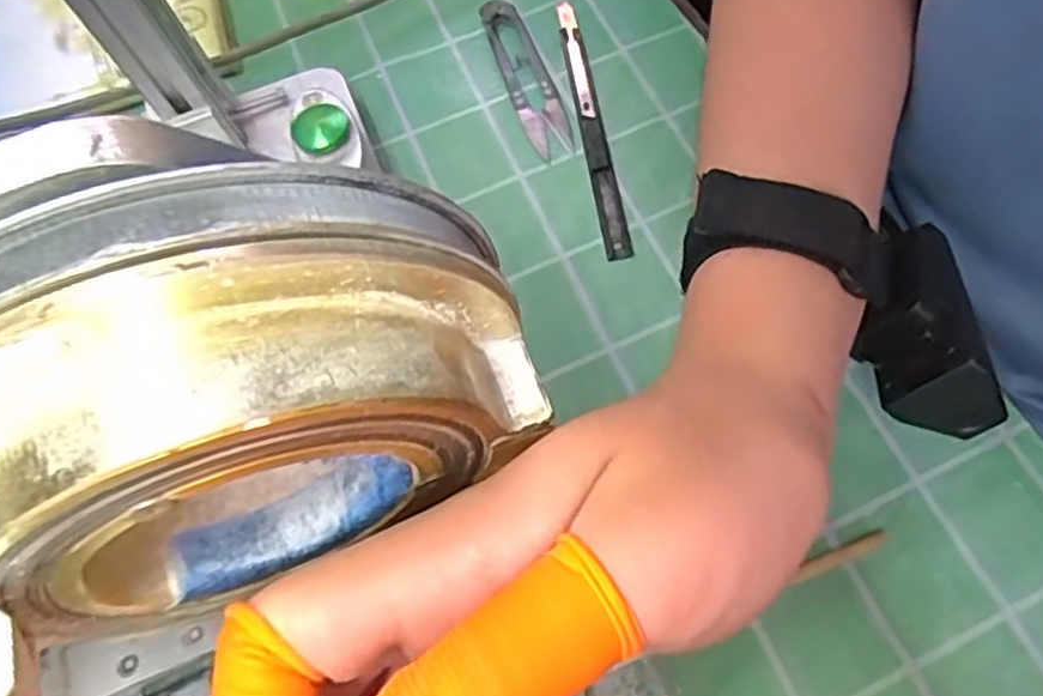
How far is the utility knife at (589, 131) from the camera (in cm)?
37.6
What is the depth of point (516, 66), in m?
0.391
